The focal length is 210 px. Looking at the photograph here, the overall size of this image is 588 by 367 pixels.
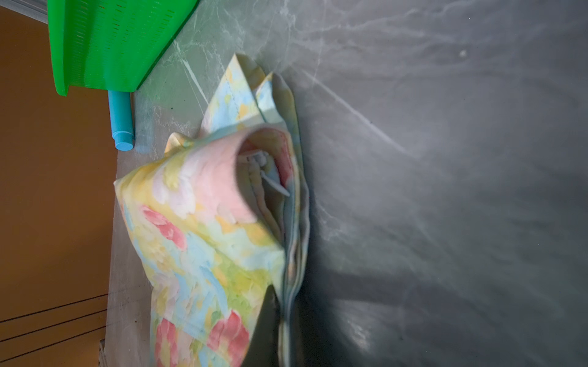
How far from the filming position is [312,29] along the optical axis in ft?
0.34

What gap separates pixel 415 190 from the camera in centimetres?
6.9

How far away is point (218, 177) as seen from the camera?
77mm

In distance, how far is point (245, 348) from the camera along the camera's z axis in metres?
0.10

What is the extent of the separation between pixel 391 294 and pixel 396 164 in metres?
0.04

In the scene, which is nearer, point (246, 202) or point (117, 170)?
point (246, 202)

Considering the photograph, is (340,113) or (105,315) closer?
(340,113)

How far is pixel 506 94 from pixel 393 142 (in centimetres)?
3.0

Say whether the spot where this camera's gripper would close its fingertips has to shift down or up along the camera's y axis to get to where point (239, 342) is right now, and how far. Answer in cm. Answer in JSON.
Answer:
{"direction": "down", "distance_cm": 2.8}

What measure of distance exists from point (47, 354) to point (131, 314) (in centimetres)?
35.3

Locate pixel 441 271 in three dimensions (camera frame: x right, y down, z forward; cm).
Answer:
(4.7, 2.7, 6.3)

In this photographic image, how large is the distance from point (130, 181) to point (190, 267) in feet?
0.23

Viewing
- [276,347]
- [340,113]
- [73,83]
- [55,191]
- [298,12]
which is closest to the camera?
[276,347]

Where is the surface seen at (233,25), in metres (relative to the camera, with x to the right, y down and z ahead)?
(-0.041, -0.109, 0.158)

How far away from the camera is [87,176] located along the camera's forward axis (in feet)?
1.64

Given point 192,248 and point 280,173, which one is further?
point 192,248

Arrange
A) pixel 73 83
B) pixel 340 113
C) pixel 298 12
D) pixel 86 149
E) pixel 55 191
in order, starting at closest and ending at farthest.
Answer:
pixel 340 113, pixel 298 12, pixel 73 83, pixel 55 191, pixel 86 149

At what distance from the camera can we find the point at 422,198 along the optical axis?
0.07m

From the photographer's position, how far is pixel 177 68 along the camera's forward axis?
0.24 m

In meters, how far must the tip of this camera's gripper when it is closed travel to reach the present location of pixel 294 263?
0.02

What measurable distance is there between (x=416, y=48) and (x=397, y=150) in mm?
33

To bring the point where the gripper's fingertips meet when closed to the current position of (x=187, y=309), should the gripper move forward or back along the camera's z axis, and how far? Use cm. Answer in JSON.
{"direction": "forward", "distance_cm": 4.8}

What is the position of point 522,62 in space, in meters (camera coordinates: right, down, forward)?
(0.062, -0.028, 0.054)

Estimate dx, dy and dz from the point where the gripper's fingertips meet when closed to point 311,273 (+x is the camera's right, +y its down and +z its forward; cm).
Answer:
(1.3, -0.9, 0.1)

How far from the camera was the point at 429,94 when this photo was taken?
0.224 feet

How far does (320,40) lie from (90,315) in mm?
734

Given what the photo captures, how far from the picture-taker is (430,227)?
0.07 metres
